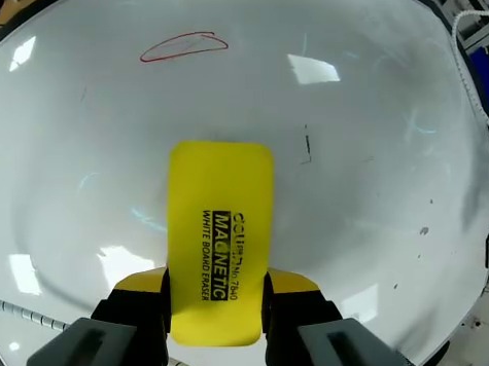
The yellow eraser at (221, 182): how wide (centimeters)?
4.4 centimeters.
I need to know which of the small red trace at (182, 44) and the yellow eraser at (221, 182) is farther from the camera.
The small red trace.
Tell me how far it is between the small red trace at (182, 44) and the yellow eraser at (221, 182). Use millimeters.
110 millimeters.
